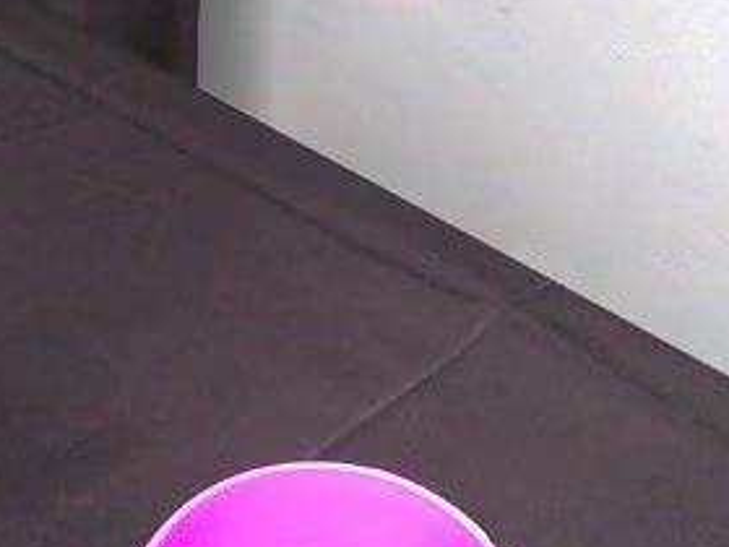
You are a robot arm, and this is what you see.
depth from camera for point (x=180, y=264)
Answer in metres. 0.466 metres
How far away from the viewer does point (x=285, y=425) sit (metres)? 0.389 metres
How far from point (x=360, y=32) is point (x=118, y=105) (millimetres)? 346 millimetres
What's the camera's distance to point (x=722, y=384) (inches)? 17.3 inches
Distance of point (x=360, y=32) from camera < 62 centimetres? No
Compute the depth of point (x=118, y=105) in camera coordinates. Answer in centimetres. 58.4 centimetres
